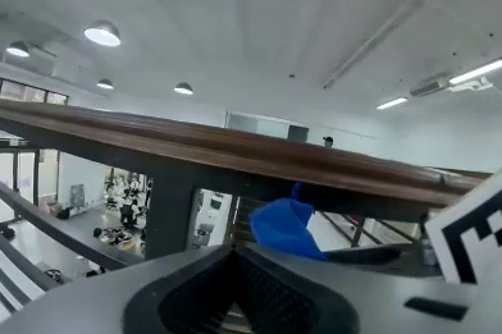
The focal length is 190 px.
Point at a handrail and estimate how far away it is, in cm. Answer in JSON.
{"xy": [202, 146], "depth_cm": 22.8}
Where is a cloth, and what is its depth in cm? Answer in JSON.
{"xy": [284, 227], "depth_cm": 20.2}
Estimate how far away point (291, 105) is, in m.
6.119
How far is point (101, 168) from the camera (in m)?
7.944
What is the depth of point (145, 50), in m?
5.292
